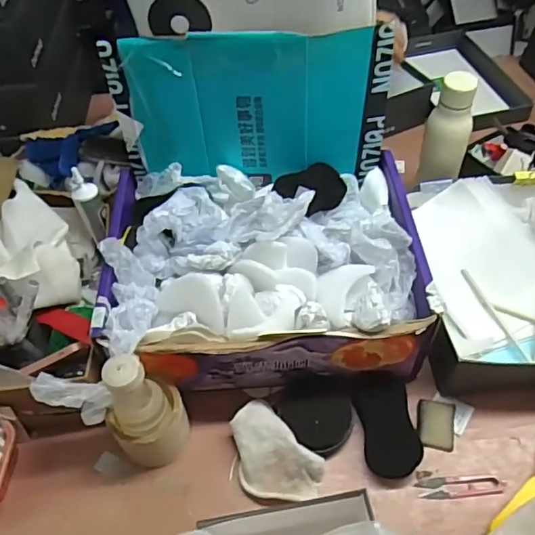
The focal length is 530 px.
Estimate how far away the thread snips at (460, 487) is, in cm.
63.1
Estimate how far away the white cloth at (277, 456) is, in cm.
64.0
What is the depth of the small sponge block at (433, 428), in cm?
67.1
